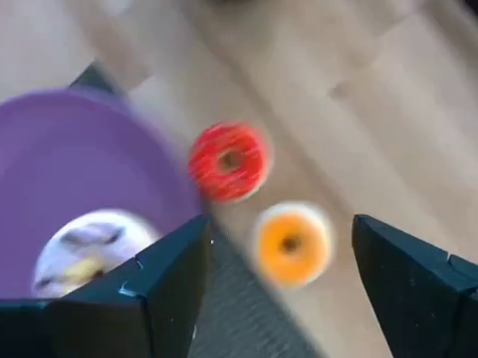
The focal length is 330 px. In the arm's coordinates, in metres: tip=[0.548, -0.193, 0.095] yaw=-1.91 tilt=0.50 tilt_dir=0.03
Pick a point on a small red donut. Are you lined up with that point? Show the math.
Small red donut: pixel (229, 162)
Spot straight below the gripper: (303, 225)
Error right in the image ≈ -0.045 m
Error up in the image ≈ 0.037 m
Image right, in the arm's axes = (cos(yaw), sin(yaw)) = (cos(-1.91), sin(-1.91)) = (-0.333, -0.943)
Image up, in the arm's axes = (-sin(yaw), cos(yaw)) = (0.943, -0.333)
Move = error right × image right + error up × image up = -0.045 × (-0.333, -0.943) + 0.037 × (0.943, -0.333) = (0.050, 0.030) m
Goal = tip + move = (0.548, -0.193) + (0.050, 0.030) = (0.598, -0.163) m
Distance to move = √(0.050² + 0.030²) = 0.058 m
Lined up (within 0.02 m)? 0.058 ≥ 0.02, so no
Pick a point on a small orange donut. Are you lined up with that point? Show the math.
Small orange donut: pixel (291, 244)
Spot straight below the gripper: (303, 225)
Error right in the image ≈ -0.007 m
Error up in the image ≈ -0.012 m
Image right, in the arm's axes = (cos(yaw), sin(yaw)) = (cos(-1.91), sin(-1.91)) = (-0.333, -0.943)
Image up, in the arm's axes = (-sin(yaw), cos(yaw)) = (0.943, -0.333)
Move = error right × image right + error up × image up = -0.007 × (-0.333, -0.943) + (-0.012) × (0.943, -0.333) = (-0.009, 0.011) m
Goal = tip + move = (0.548, -0.193) + (-0.009, 0.011) = (0.539, -0.182) m
Distance to move = √((-0.009)² + 0.011²) = 0.014 m
Lined up (within 0.02 m)? 0.014 < 0.02, so yes
